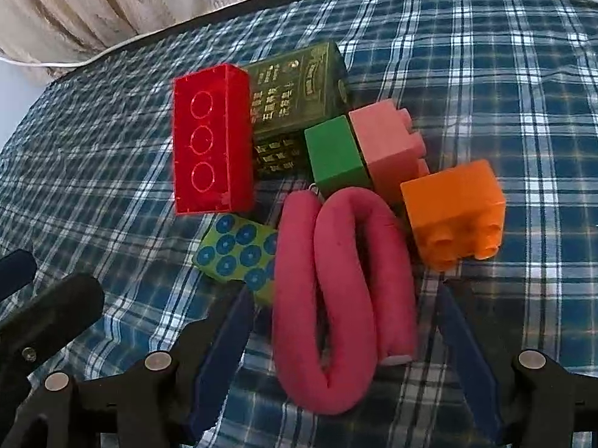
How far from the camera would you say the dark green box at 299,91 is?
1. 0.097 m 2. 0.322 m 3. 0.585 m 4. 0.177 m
4.

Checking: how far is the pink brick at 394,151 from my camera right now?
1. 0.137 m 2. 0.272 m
1.

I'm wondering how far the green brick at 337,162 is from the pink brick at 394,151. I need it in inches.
0.9 in

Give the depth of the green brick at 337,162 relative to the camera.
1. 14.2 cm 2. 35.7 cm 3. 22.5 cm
1.

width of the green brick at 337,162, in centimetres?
1.9 cm

